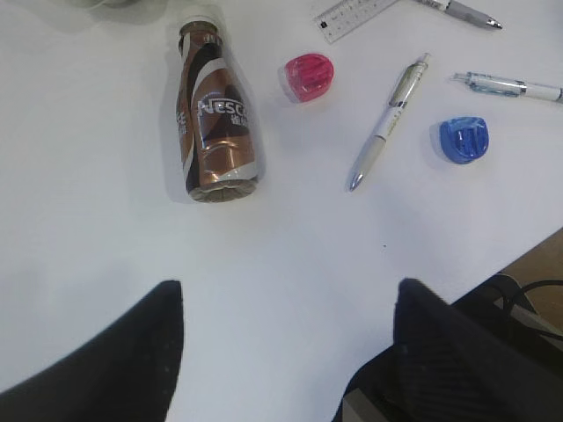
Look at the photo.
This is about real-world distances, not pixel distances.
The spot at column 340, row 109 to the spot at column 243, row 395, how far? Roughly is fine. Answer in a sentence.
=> Between the spot at column 340, row 109 and the spot at column 243, row 395, the distance is 258 millimeters.
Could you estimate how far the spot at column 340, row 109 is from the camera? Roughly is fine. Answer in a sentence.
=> The distance from the camera to the spot at column 340, row 109 comes out to 396 millimeters.
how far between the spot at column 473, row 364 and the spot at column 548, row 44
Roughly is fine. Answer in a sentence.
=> The segment joining the spot at column 473, row 364 and the spot at column 548, row 44 has a length of 437 millimeters.
